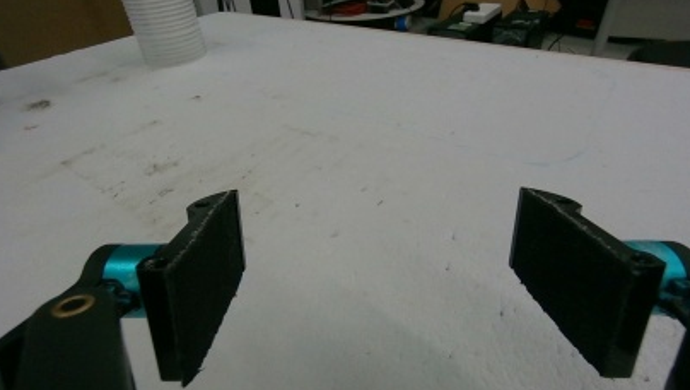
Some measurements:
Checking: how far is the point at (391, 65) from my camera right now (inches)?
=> ~14.2 in
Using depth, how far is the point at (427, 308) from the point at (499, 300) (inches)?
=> ~1.1 in
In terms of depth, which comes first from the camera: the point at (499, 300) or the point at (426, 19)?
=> The point at (499, 300)
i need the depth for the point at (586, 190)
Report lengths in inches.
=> ~7.7 in
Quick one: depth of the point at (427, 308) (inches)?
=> ~5.7 in
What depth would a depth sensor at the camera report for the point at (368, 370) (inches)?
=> ~5.0 in
